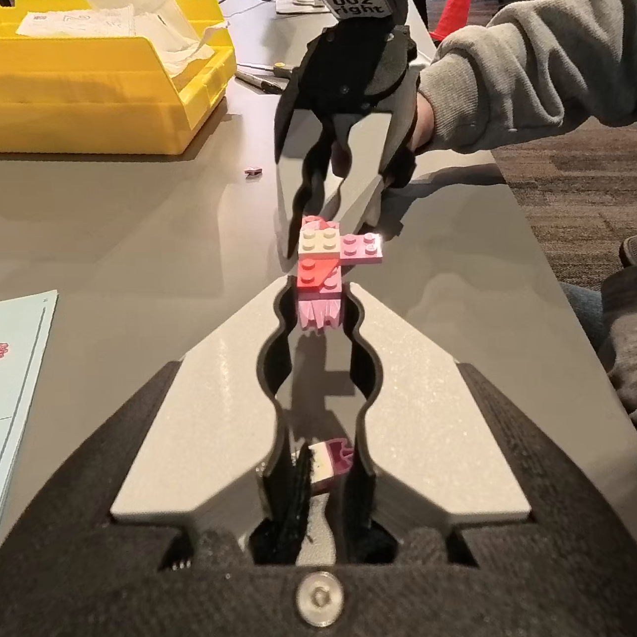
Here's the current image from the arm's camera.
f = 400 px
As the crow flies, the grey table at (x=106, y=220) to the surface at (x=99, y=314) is 11.4 cm.
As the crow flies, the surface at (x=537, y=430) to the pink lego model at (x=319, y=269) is 9.2 cm.
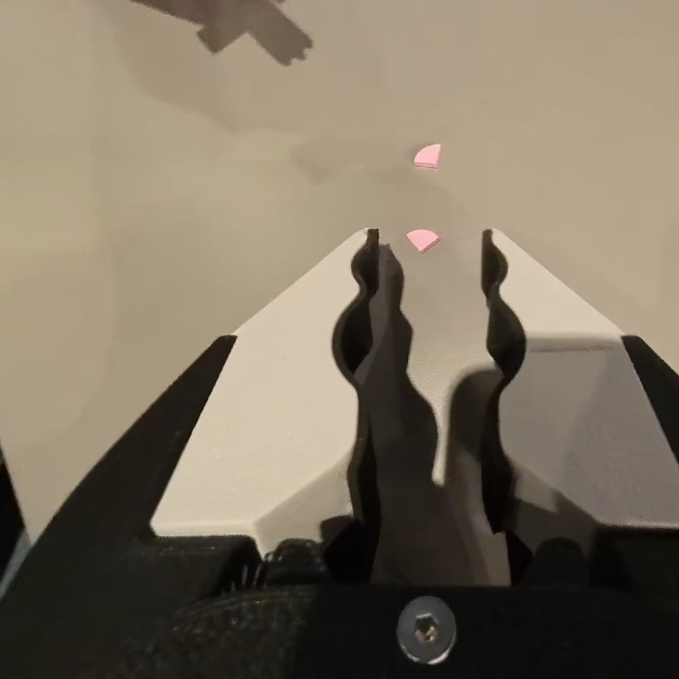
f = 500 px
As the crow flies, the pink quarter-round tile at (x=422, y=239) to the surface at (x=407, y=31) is 9.2 cm.
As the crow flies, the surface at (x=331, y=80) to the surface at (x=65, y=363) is 13.6 cm.
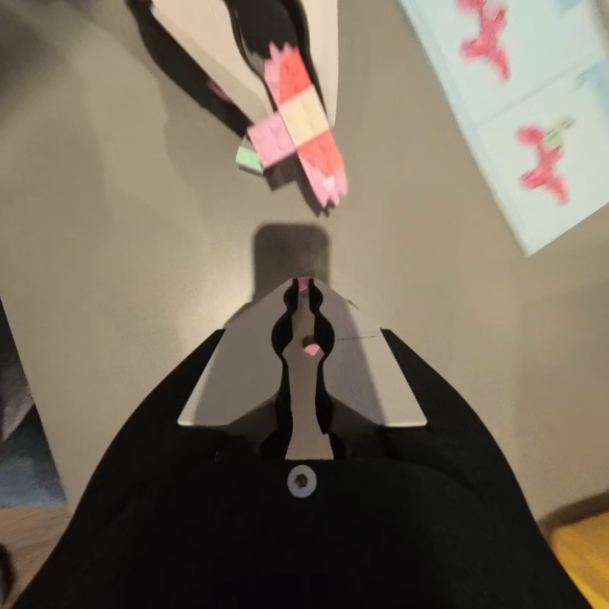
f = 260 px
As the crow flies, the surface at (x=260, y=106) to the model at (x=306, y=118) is 2.1 cm.
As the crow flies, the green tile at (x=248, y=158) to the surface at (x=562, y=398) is 27.7 cm.
